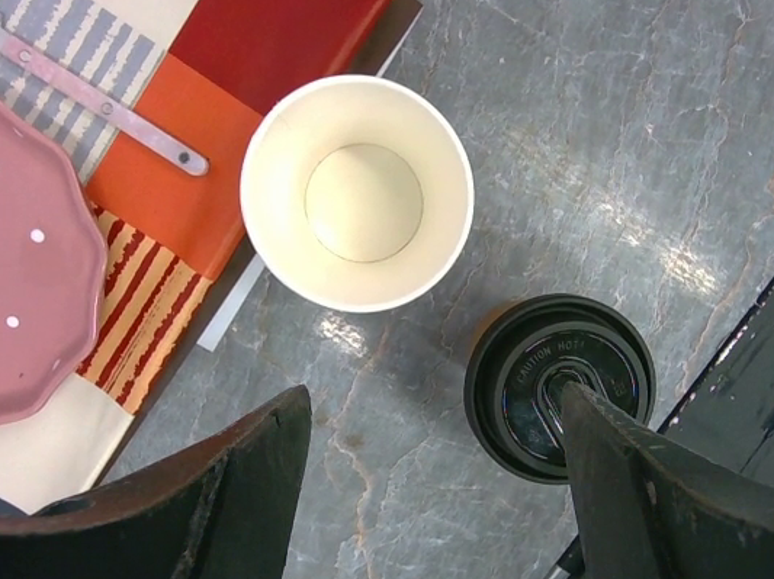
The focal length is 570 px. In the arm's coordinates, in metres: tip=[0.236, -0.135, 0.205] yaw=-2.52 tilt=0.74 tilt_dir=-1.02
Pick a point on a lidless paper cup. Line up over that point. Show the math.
Lidless paper cup: at (356, 193)
Spot straight below the gripper: (420, 307)
Offset right in the picture ~ -0.033 m
Offset up in the picture ~ 0.064 m
Picture right, in the arm's axes = (cos(yaw), sin(yaw)) = (cos(-2.52), sin(-2.52)) = (-0.813, -0.582)
Picture up, in the arm's axes = (-sin(yaw), cos(yaw)) = (0.582, -0.813)
Move = offset right * picture right + offset up * picture up = -0.033 * (-0.813, -0.582) + 0.064 * (0.582, -0.813) = (0.064, -0.033) m
New position = tip + move = (0.236, -0.135) + (0.064, -0.033) = (0.300, -0.168) m
Length of the move = sqrt(0.064**2 + (-0.033)**2) = 0.072 m
Already lined up (within 0.02 m)? 0.072 >= 0.02, so no
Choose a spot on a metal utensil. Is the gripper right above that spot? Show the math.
Metal utensil: at (93, 100)
Spot straight below the gripper: (420, 307)
Offset right in the picture ~ -0.173 m
Offset up in the picture ~ 0.115 m
Picture right, in the arm's axes = (cos(yaw), sin(yaw)) = (cos(-2.52), sin(-2.52)) = (-0.813, -0.582)
Picture up, in the arm's axes = (-sin(yaw), cos(yaw)) = (0.582, -0.813)
Move = offset right * picture right + offset up * picture up = -0.173 * (-0.813, -0.582) + 0.115 * (0.582, -0.813) = (0.208, 0.007) m
New position = tip + move = (0.236, -0.135) + (0.208, 0.007) = (0.444, -0.128) m
Length of the move = sqrt(0.208**2 + 0.007**2) = 0.208 m
Lined up (within 0.02 m)? 0.208 >= 0.02, so no
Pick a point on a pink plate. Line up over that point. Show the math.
Pink plate: at (19, 263)
Spot straight below the gripper: (420, 307)
Offset right in the picture ~ -0.219 m
Offset up in the picture ~ 0.030 m
Picture right, in the arm's axes = (cos(yaw), sin(yaw)) = (cos(-2.52), sin(-2.52)) = (-0.813, -0.582)
Picture up, in the arm's axes = (-sin(yaw), cos(yaw)) = (0.582, -0.813)
Move = offset right * picture right + offset up * picture up = -0.219 * (-0.813, -0.582) + 0.030 * (0.582, -0.813) = (0.196, 0.103) m
New position = tip + move = (0.236, -0.135) + (0.196, 0.103) = (0.432, -0.032) m
Length of the move = sqrt(0.196**2 + 0.103**2) = 0.221 m
Already lined up (within 0.02 m)? 0.221 >= 0.02, so no
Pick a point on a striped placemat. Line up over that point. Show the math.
Striped placemat: at (280, 38)
Spot straight below the gripper: (420, 307)
Offset right in the picture ~ -0.073 m
Offset up in the picture ~ 0.150 m
Picture right, in the arm's axes = (cos(yaw), sin(yaw)) = (cos(-2.52), sin(-2.52)) = (-0.813, -0.582)
Picture up, in the arm's axes = (-sin(yaw), cos(yaw)) = (0.582, -0.813)
Move = offset right * picture right + offset up * picture up = -0.073 * (-0.813, -0.582) + 0.150 * (0.582, -0.813) = (0.147, -0.079) m
New position = tip + move = (0.236, -0.135) + (0.147, -0.079) = (0.383, -0.214) m
Length of the move = sqrt(0.147**2 + (-0.079)**2) = 0.167 m
Already lined up (within 0.02 m)? 0.167 >= 0.02, so no
